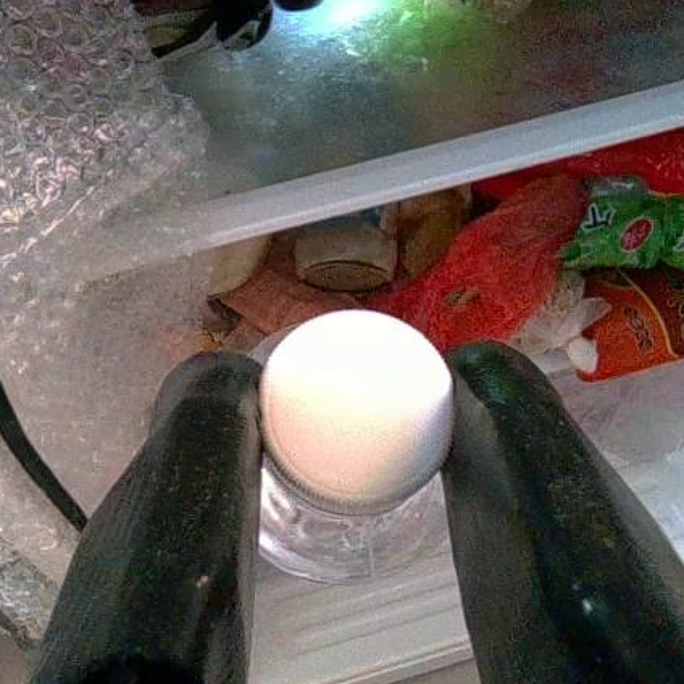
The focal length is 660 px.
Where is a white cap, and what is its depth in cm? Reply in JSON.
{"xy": [354, 387], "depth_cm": 9.1}
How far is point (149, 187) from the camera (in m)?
0.279
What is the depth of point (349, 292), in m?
0.534
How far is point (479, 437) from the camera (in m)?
0.081
